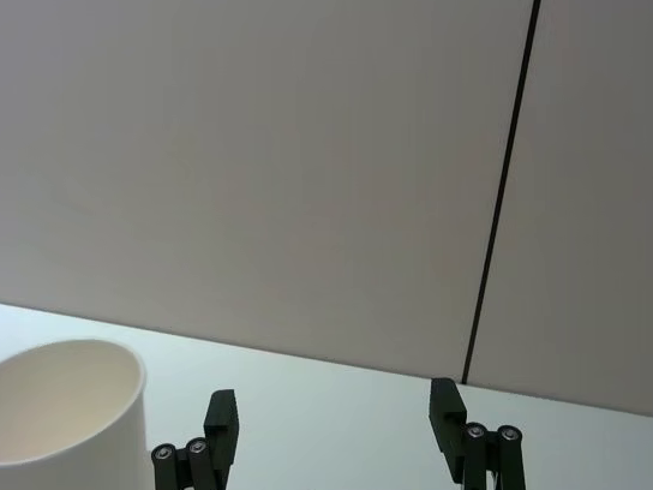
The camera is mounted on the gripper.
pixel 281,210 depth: 37 centimetres.
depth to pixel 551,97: 29 centimetres.
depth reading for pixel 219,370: 40 centimetres.
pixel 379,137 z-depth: 32 centimetres.
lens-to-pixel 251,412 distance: 36 centimetres.
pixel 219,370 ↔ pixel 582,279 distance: 29 centimetres.
